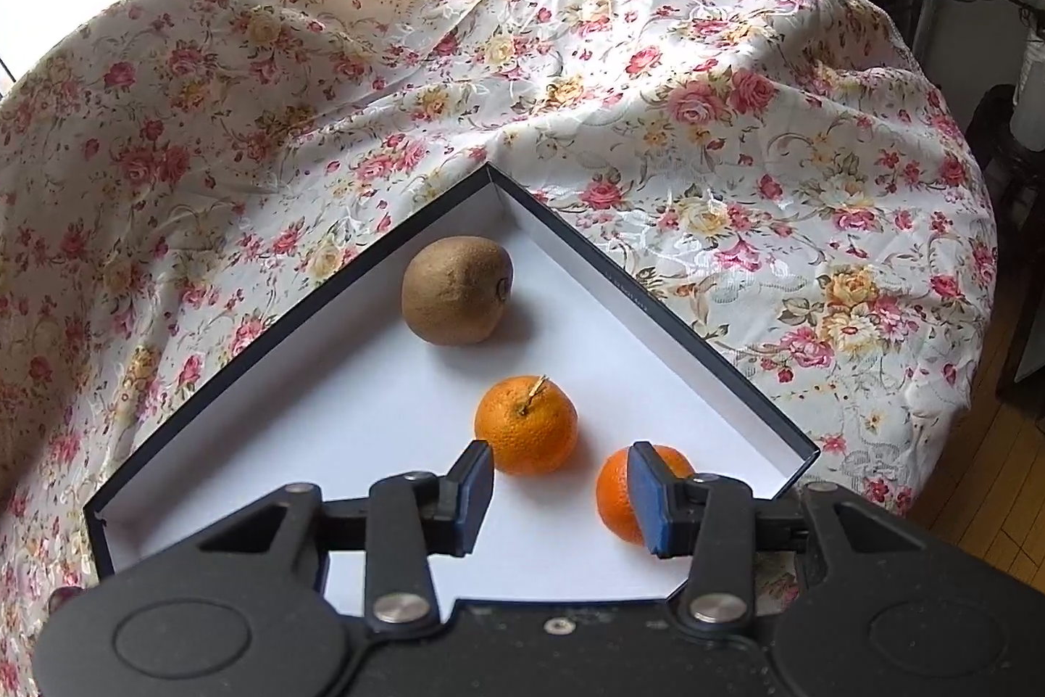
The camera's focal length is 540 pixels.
What would the coordinates of the tangerine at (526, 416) be in the camera's reference frame (x right, y down, z forward), in centimetres? (-1.5, 3.8, 21.0)
Compute the position of the kiwi relative to the camera in centimetres. Axis convention: x right, y down, z forward. (-4.9, -1.1, 23.6)
